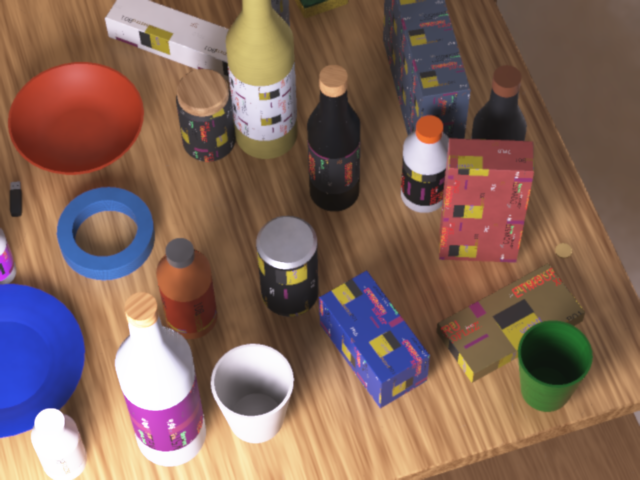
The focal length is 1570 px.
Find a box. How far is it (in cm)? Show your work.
Position in the image: (169, 34)
Endpoints: (164, 56), (180, 12)
Size in the image = √((180 − 164)² + (56 − 12)²) = 47 px
True size ≈ 5.8 cm
Depth = focal length × true size ÷ size in the image = 1570 × 5.8 ÷ 47 = 193.7 cm
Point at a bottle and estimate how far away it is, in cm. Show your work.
Position in the image: (58, 445)
Endpoints: (37, 453), (79, 435)
Size in the image = √((79 − 37)² + (453 − 435)²) = 46 px
True size ≈ 4.7 cm
Depth = focal length × true size ÷ size in the image = 1570 × 4.7 ÷ 46 = 160.4 cm
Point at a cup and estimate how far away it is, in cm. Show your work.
Position in the image: (552, 364)
Endpoints: (555, 320), (555, 410)
Size in the image = 410 − 320 = 90 px
True size ≈ 10.3 cm
Depth = focal length × true size ÷ size in the image = 1570 × 10.3 ÷ 90 = 179.7 cm
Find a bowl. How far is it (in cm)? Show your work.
Position in the image: (75, 118)
Endpoints: (8, 118), (143, 118)
Size in the image = 143 − 8 = 135 px
True size ≈ 16.2 cm
Depth = focal length × true size ÷ size in the image = 1570 × 16.2 ÷ 135 = 188.4 cm
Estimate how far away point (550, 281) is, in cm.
178.5
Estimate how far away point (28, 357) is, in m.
1.768
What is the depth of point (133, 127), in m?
1.901
